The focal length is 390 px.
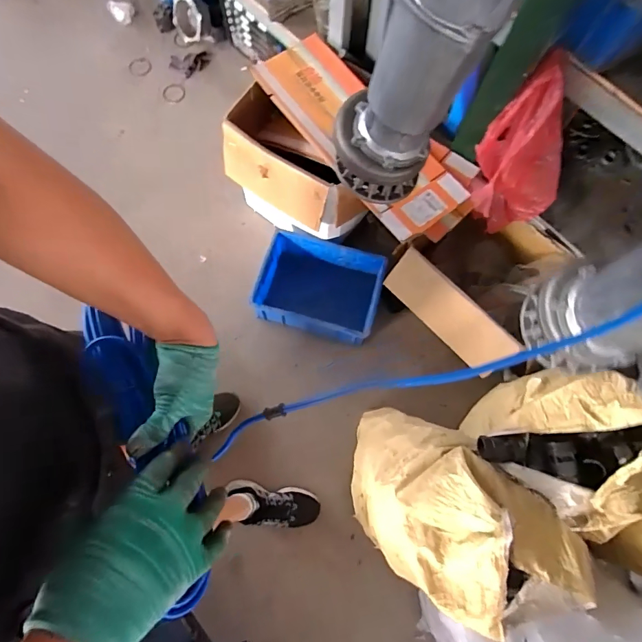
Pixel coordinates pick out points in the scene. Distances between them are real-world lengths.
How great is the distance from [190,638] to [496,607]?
719mm

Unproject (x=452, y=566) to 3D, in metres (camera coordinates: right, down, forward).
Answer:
(0.263, 0.491, 0.788)

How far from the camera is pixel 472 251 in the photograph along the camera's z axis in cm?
126.7

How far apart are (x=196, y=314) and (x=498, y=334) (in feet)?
3.151

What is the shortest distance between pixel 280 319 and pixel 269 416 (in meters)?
0.945

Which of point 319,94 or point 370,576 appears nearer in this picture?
point 319,94

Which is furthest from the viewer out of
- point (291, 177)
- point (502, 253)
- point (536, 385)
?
point (502, 253)

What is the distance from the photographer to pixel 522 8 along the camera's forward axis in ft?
2.442

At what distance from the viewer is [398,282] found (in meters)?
1.236

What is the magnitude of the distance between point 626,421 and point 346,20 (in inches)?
51.38

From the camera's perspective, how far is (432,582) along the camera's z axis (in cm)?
80.8

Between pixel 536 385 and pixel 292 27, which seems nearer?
pixel 536 385

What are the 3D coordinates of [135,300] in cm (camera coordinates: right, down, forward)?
(-17.5, -1.9, 37.2)

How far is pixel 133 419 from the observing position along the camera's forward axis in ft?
1.402

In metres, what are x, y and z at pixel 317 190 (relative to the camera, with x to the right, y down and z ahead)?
(-0.011, -0.364, 1.098)

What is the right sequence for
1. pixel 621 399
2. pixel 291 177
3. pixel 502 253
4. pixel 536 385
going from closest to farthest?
1. pixel 621 399
2. pixel 536 385
3. pixel 291 177
4. pixel 502 253

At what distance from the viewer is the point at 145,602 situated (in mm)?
313

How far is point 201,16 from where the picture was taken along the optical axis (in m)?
1.693

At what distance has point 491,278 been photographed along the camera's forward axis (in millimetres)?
1289

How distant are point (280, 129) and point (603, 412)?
113.6cm

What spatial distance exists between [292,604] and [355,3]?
73.33 inches

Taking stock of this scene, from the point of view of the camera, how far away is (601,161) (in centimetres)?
117.8

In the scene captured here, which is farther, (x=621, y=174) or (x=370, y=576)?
(x=370, y=576)
